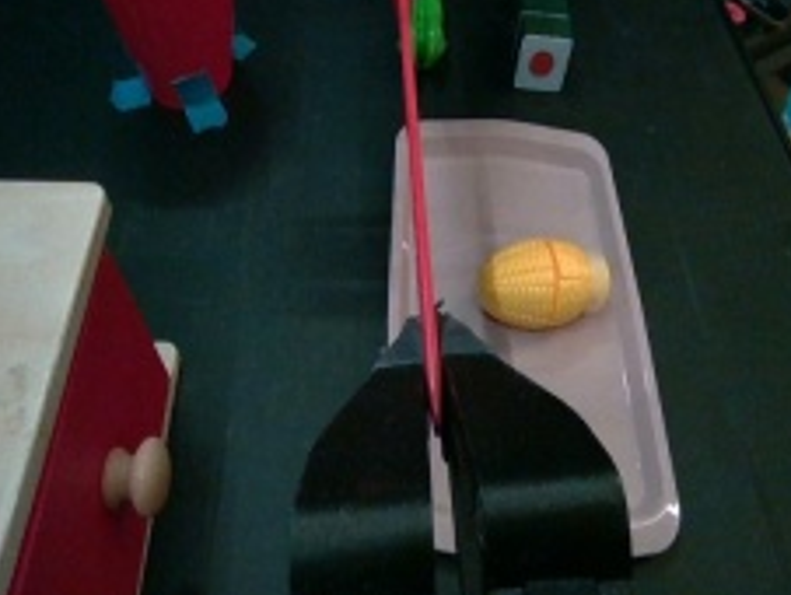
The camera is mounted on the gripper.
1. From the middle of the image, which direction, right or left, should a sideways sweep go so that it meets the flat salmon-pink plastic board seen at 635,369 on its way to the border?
right
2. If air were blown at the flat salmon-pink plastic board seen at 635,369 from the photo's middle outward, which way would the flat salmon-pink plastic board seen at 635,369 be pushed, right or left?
right
